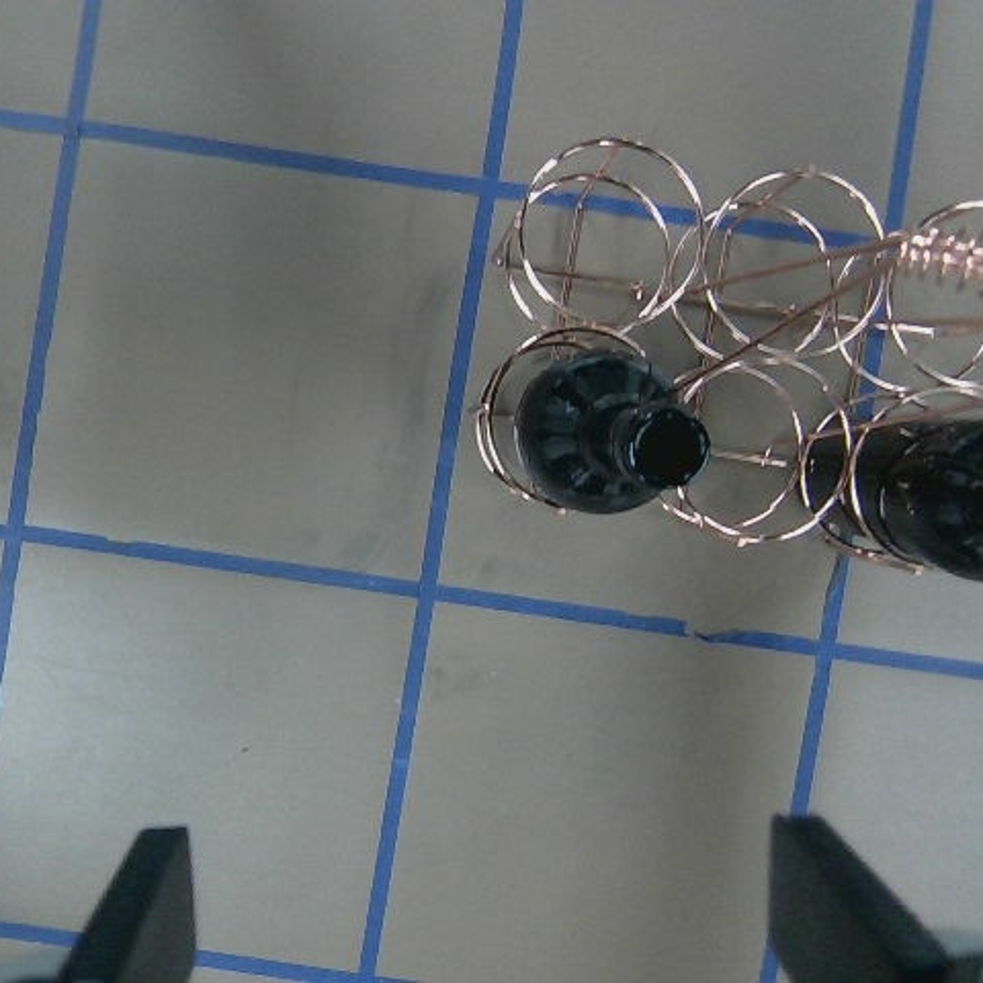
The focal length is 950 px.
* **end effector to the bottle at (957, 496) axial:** 0.238 metres.
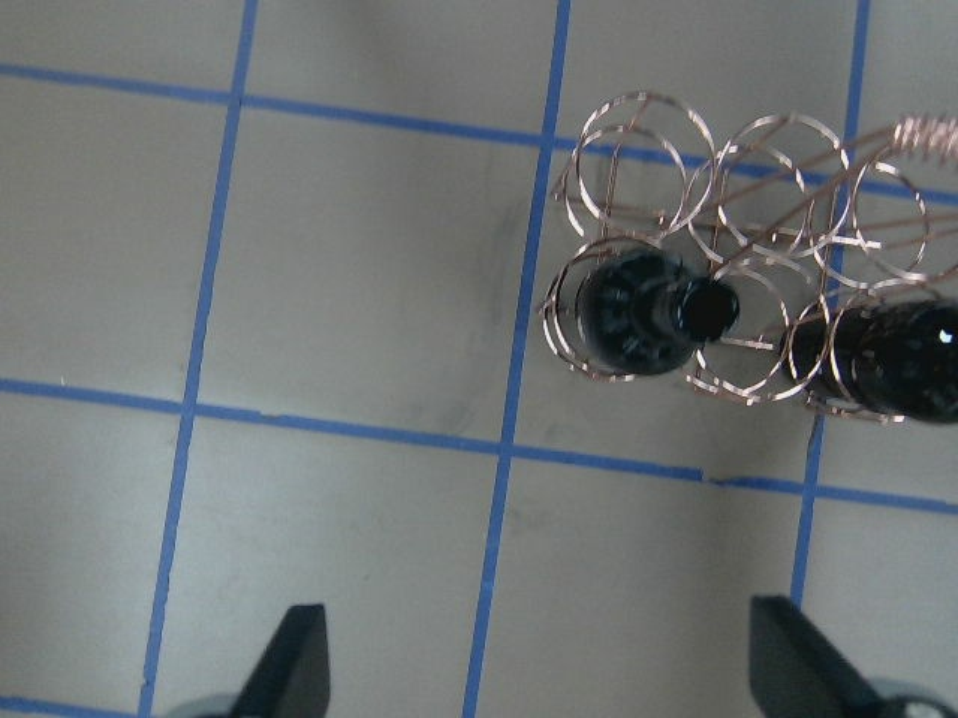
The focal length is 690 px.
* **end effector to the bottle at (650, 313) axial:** 0.186 metres.
